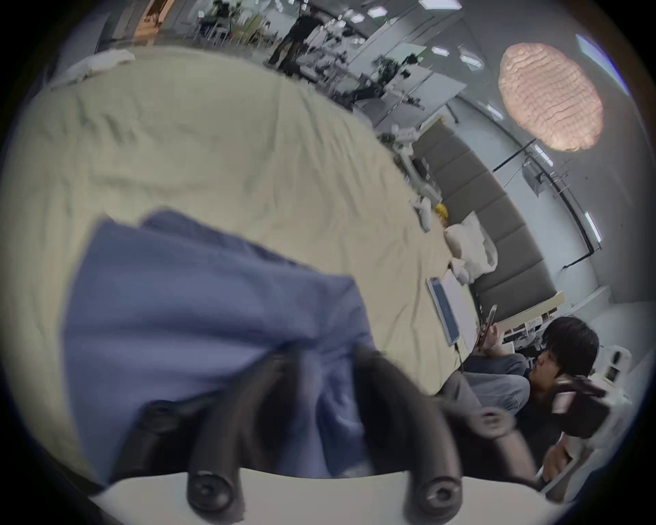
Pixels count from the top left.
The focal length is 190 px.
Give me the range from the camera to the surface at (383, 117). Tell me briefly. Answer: About 108.0 inches from the camera.
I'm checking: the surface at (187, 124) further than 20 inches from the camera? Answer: No.
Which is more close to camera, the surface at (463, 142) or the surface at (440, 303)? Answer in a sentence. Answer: The surface at (440, 303) is closer.
